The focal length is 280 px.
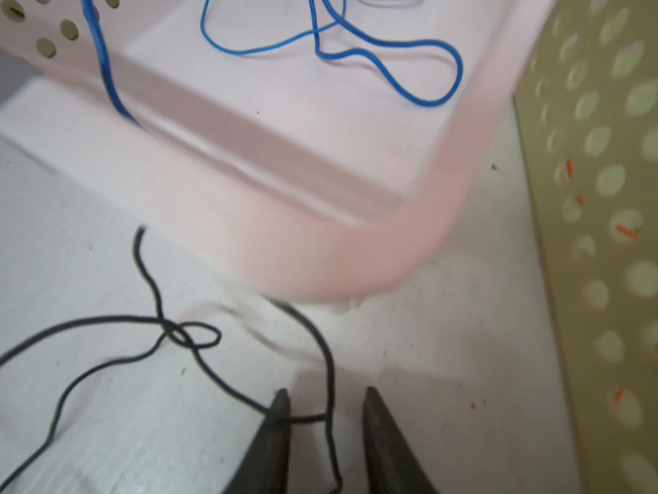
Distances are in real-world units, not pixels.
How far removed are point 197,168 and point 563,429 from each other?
0.133m

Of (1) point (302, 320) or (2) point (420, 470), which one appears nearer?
(2) point (420, 470)

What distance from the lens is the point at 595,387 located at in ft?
0.287

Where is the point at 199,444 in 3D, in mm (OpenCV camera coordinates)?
(-45, 64, 96)

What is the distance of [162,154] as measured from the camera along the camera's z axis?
0.037 meters

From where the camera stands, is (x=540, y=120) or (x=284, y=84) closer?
(x=540, y=120)

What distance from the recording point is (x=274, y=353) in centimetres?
10.6

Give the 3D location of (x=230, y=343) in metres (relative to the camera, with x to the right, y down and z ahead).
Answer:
(-0.038, 0.035, 0.107)

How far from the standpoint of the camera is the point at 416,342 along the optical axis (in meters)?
0.107

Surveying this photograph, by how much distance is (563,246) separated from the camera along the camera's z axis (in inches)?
4.10

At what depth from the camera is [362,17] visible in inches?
6.68

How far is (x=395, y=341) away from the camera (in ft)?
0.351

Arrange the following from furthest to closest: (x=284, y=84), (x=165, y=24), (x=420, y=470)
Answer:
(x=165, y=24)
(x=284, y=84)
(x=420, y=470)

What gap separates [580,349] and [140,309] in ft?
0.534

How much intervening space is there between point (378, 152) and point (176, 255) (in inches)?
4.07

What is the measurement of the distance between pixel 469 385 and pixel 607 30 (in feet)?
0.386

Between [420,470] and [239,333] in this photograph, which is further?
[239,333]

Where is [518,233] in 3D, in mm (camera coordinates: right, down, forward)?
(83, -6, 122)

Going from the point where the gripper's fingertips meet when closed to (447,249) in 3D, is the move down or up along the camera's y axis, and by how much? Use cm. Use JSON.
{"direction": "up", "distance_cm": 4.9}

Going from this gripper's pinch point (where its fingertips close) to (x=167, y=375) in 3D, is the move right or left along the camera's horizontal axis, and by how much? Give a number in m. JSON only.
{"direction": "left", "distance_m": 0.058}

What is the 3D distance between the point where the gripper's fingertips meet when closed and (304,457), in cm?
1.8

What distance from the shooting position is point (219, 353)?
106mm

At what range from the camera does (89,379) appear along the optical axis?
103 mm

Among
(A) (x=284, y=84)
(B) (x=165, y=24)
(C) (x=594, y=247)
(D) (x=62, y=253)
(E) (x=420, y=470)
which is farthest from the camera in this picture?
(B) (x=165, y=24)

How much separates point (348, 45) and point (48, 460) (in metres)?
0.221

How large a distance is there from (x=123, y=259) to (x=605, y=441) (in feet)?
0.599

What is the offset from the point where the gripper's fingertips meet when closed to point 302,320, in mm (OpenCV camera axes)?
(-8, -23, 16)
